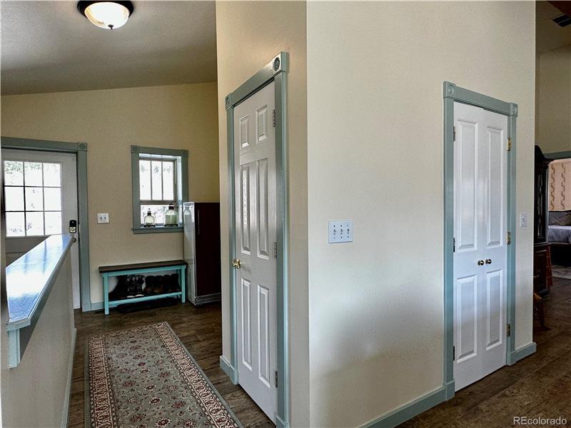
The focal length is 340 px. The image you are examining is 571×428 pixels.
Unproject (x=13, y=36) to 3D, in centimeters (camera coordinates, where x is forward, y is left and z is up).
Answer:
(259, 209, 136)

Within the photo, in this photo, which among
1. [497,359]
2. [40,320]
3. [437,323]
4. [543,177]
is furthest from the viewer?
[543,177]

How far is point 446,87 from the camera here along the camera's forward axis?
2174mm

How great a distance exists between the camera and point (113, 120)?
4383 millimetres

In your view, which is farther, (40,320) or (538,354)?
(538,354)

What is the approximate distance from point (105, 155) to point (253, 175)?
305 centimetres

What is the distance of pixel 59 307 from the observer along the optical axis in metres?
2.20

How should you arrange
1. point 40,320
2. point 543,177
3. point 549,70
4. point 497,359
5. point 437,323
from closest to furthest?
point 40,320 → point 437,323 → point 497,359 → point 543,177 → point 549,70

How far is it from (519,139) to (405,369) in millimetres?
2081

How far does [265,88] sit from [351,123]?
600 millimetres

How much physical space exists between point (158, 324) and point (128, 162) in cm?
215

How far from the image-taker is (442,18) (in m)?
2.18

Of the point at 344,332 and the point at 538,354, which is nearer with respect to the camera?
the point at 344,332

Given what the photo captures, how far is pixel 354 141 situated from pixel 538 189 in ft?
13.0

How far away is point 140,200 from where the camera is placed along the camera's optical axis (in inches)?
182

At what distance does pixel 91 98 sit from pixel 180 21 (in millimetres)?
2116

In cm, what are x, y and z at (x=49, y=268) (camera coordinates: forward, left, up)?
(166, 116, -27)

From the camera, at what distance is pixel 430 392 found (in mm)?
2170

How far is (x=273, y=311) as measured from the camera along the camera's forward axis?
6.60 ft

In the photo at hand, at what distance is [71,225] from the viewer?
409cm

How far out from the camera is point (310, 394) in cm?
170

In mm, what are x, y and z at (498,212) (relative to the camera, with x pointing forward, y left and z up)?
(2607, -1649, 8)

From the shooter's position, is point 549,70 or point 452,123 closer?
point 452,123
